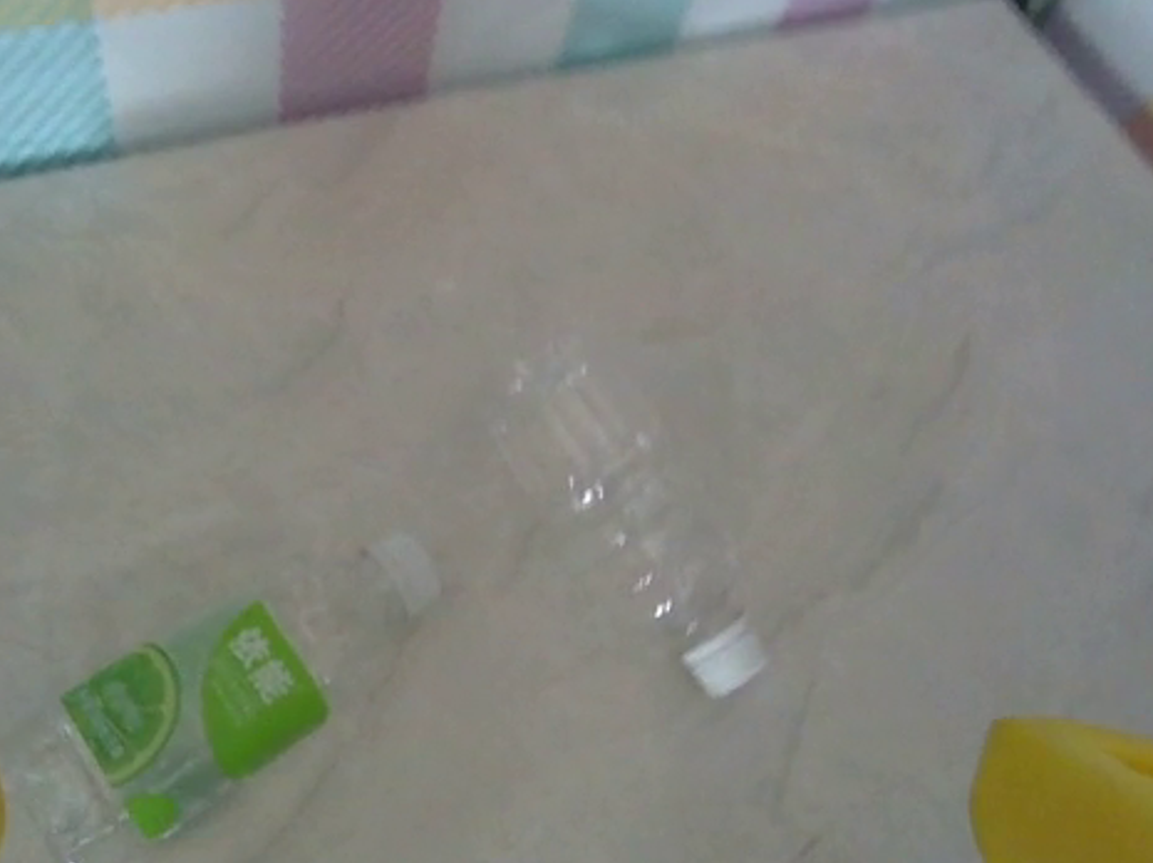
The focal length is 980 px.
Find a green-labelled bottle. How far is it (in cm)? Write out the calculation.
Location: (216, 712)
Edges: (35, 821), (429, 558)
Size in the image = √((429 - 35)² + (821 - 558)²) = 474 px
Actual size ≈ 17.0 cm
Depth = focal length · actual size / size in the image = 980 · 17.0 / 474 = 35.1 cm
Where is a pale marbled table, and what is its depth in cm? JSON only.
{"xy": [891, 303], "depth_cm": 55.1}
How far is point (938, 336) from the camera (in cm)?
54.7
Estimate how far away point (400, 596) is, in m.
0.372
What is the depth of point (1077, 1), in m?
0.739
